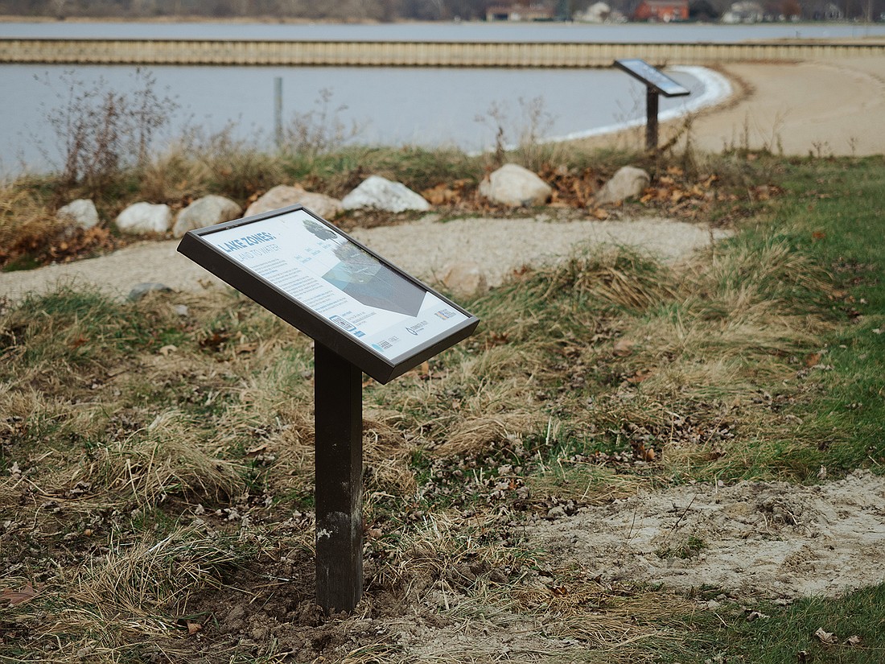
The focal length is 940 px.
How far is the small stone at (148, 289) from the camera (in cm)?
741.8
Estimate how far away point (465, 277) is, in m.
7.246
